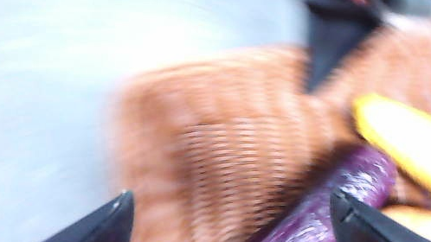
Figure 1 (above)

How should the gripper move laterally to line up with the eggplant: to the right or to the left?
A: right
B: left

A

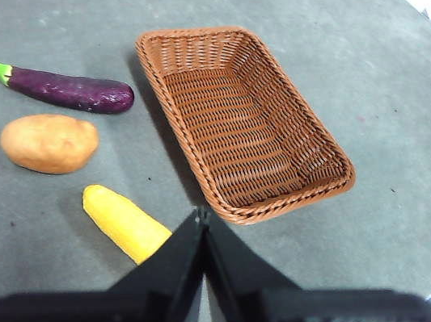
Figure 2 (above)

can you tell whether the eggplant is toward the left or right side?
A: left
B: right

A

